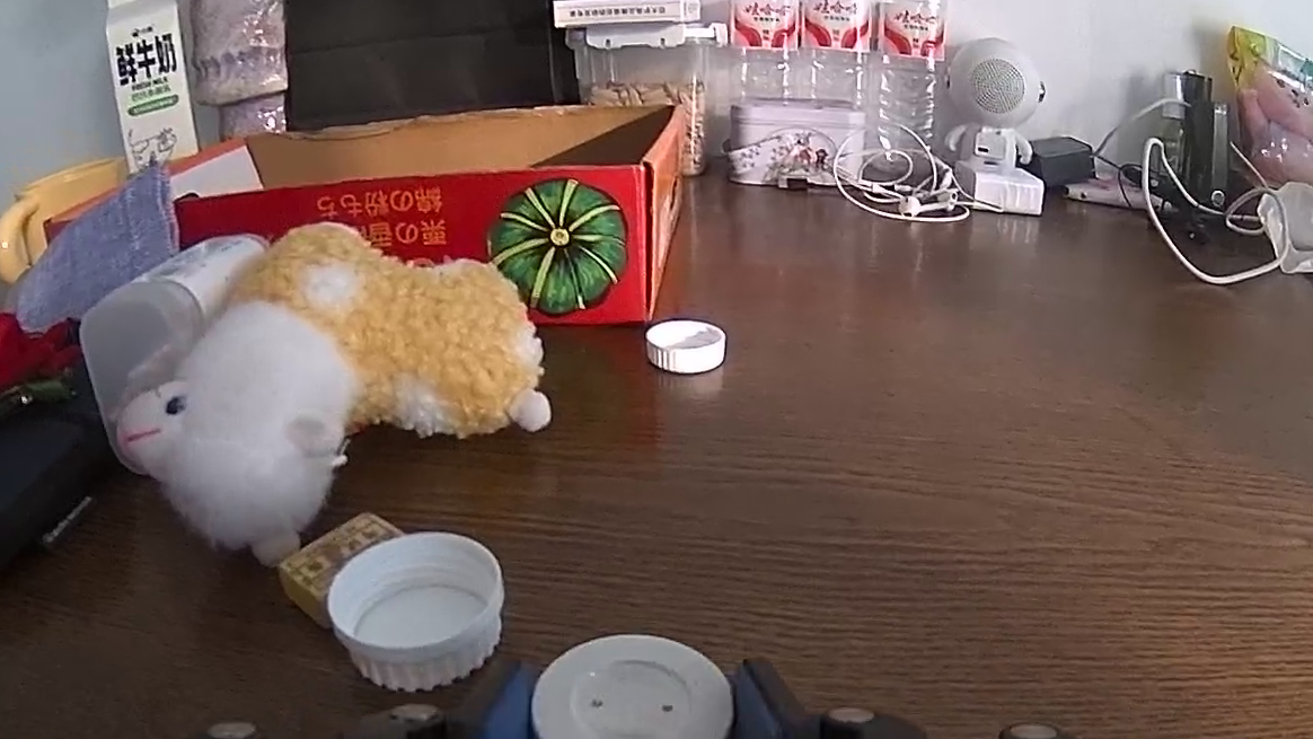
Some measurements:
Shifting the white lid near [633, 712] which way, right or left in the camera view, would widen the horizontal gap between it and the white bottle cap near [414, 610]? right
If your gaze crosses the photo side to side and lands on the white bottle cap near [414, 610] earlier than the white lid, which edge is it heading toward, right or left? right
